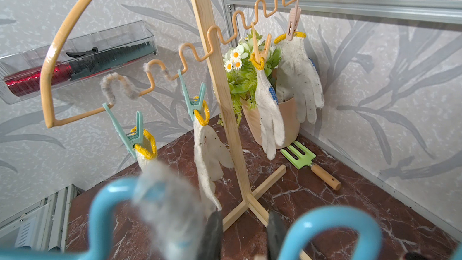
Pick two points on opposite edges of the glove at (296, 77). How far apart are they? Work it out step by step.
Real size ≈ 19.3 cm
Opposite edges: (288, 41), (306, 118)
Size in the image = √((306 - 288)² + (118 - 41)²) = 79 px
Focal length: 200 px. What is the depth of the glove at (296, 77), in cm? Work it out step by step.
Distance = focal length × real size / size in the image = 200 × 19.3 / 79 = 48.9 cm
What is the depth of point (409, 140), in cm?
41.9
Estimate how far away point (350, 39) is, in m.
0.432
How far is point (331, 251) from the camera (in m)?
0.403
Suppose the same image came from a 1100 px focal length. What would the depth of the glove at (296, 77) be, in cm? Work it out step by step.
Distance = focal length × real size / size in the image = 1100 × 19.3 / 79 = 268.7 cm
